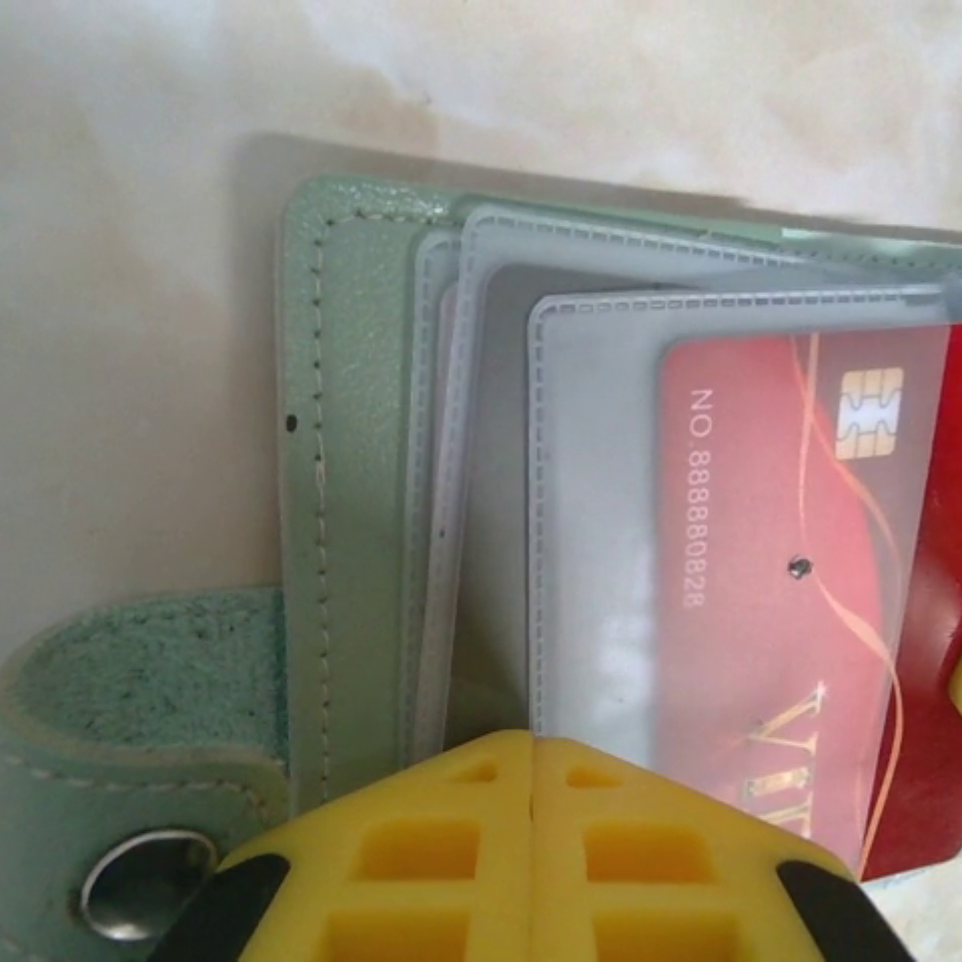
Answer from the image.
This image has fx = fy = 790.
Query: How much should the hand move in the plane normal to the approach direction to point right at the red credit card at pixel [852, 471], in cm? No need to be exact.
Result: Right by 4 cm and up by 3 cm
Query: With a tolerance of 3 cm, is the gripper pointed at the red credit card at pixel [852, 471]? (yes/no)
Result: No
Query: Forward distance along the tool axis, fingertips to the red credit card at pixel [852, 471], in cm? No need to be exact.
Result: 2 cm
